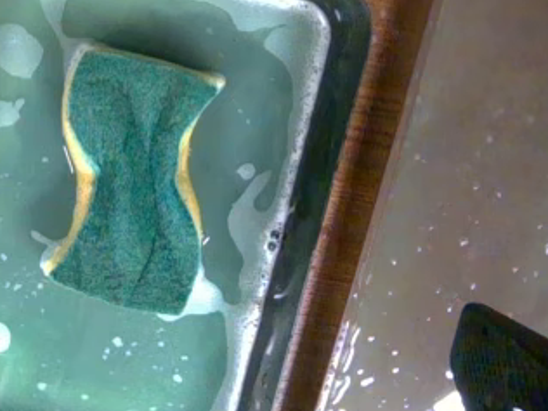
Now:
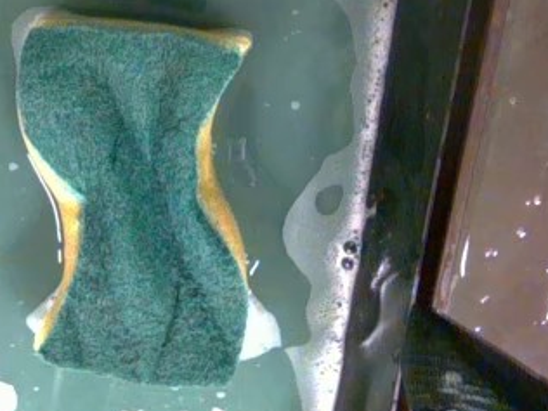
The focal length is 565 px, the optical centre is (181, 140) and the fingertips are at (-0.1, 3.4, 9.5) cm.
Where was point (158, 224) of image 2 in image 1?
[147, 194]
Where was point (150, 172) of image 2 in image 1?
[146, 158]
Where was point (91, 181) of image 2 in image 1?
[107, 157]
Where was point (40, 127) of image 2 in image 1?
[81, 116]
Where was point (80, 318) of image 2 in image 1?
[83, 254]
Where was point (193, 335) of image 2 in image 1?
[160, 276]
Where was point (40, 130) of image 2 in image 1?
[80, 118]
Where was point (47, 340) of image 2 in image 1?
[58, 266]
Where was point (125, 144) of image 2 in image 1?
[134, 136]
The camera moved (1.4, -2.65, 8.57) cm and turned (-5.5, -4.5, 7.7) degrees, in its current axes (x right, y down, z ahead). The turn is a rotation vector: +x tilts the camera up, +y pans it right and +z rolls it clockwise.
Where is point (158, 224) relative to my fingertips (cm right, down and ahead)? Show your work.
Same point in image 1: (147, 194)
Lens distortion: small
Corrected for the turn = (147, 194) rotated by (5.5, 4.5, -7.7) degrees = (195, 141)
Parallax in y = 141 - 224 = -83 px
Pixels from centre = 141 - 140 = 1 px
Depth = (focal length * move down - pixels from centre * move ahead) / parallax = (565 * (-2.65) - 1 * 8.57) / (-83) = (-1497.25 - 8.57) / (-83) = -1505.82 / (-83) = 18.1 cm
Right of the camera = (x - centre x) * depth / focal length = (158 - 181) * 18.1 / 565 = -0.7 cm
Down from the camera = (y - centre y) * depth / focal length = (224 - 140) * 18.1 / 565 = 2.7 cm
From the fingertips = (right, down, depth) - fingertips = (-0.7, 2.7, 18.1) - (-0.1, 3.4, 9.5) = (-0.6, -0.7, 8.6) cm
Between the fingers? no
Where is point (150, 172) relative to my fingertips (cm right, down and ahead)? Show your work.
Same point in image 1: (146, 158)
Lens distortion: small
Corrected for the turn = (146, 158) rotated by (5.5, 4.5, -7.7) degrees = (189, 105)
Parallax in y = 105 - 172 = -67 px
Pixels from centre = 105 - 140 = -35 px
Depth = (focal length * move down - pixels from centre * move ahead) / parallax = (565 * (-2.65) - (-35) * 8.57) / (-67) = (-1497.25 - (-299.95)) / (-67) = -1197.3 / (-67) = 17.9 cm
Right of the camera = (x - centre x) * depth / focal length = (150 - 181) * 17.9 / 565 = -1.0 cm
Down from the camera = (y - centre y) * depth / focal length = (172 - 140) * 17.9 / 565 = 1.0 cm
From the fingertips = (right, down, depth) - fingertips = (-1.0, 1.0, 17.9) - (-0.1, 3.4, 9.5) = (-0.9, -2.4, 8.4) cm
Between the fingers? no
